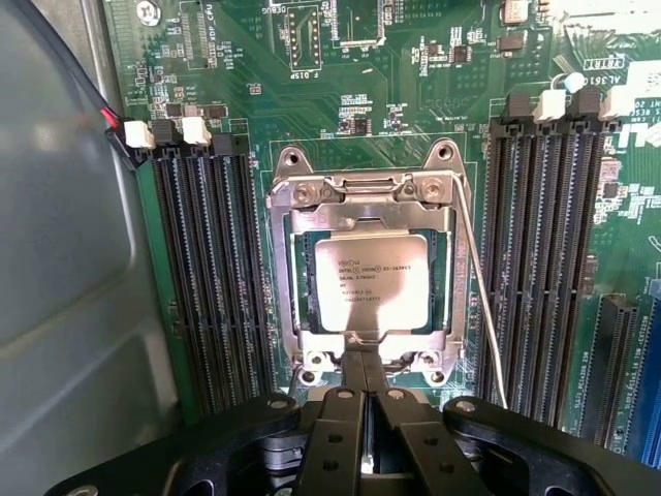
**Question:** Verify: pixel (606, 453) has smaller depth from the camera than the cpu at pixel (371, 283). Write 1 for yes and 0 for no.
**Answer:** 1

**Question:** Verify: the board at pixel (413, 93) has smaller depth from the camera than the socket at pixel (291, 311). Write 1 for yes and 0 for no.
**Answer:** 1

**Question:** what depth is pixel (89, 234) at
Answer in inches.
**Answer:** Looks like 5.4 in.

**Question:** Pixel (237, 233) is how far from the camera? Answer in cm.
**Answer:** Estimated at 16.2 cm.

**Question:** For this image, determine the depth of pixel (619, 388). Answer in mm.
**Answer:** 163 mm, roughly.

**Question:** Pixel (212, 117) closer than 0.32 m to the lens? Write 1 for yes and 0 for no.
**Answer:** 1

